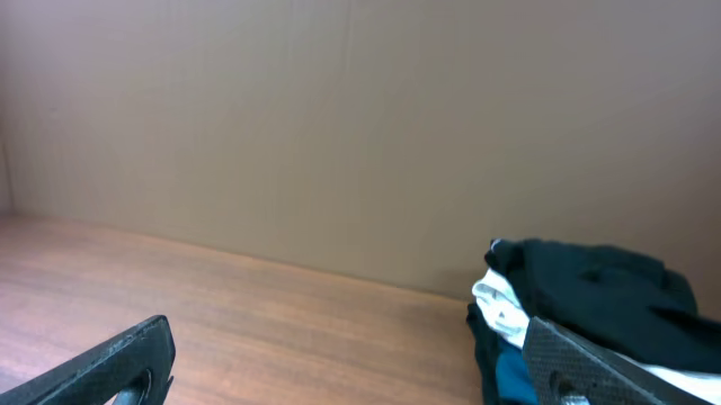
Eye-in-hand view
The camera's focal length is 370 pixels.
<question>Depth of the white garment at pixel (507, 318) from the viewer?
Options: 0.207 meters | 0.405 meters</question>
<answer>0.405 meters</answer>
<question>Compared with the jaws, is the black garment at pixel (602, 288) on the left or the right?
Options: left | right</question>
<answer>right</answer>
<question>Checking: how far is the black garment at pixel (602, 288) from my camera right now?
Options: 0.363 meters | 0.256 meters</question>
<answer>0.363 meters</answer>
<question>How far must you still advance to be level with the fabric at pixel (514, 383)?
Options: 0.184 meters | 0.054 meters | 0.099 meters</question>
<answer>0.184 meters</answer>
<question>How far does the white garment at pixel (507, 318) sit to either side of the jaws?
Options: right 0.166 meters | left 0.166 meters</question>
<answer>right 0.166 meters</answer>
<question>So is the fabric at pixel (514, 383) left of the fingers, or right of them?
Options: right | left</question>
<answer>right</answer>
